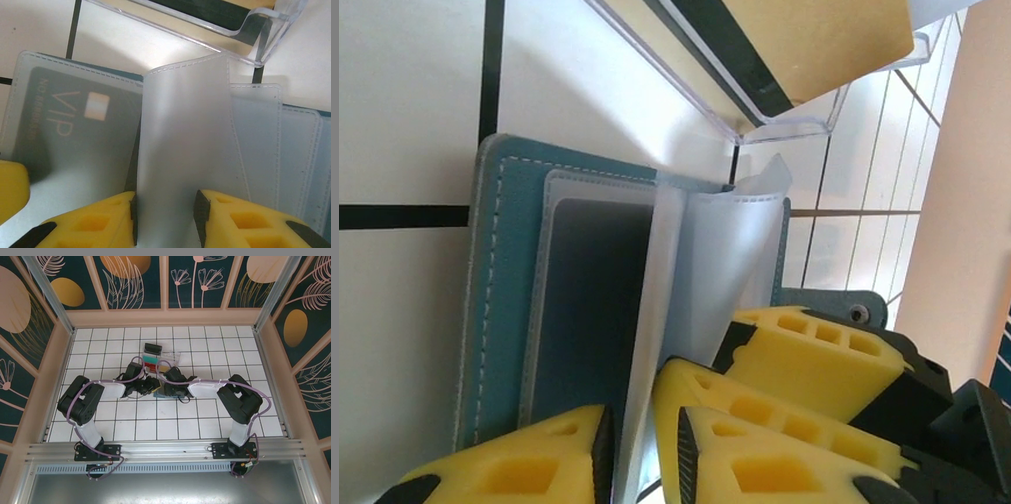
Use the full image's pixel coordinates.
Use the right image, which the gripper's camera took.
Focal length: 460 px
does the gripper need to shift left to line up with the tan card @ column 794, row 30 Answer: No
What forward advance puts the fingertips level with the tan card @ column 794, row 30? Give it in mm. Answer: 58 millimeters
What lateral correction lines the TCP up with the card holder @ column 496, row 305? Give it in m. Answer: Left: 0.028 meters
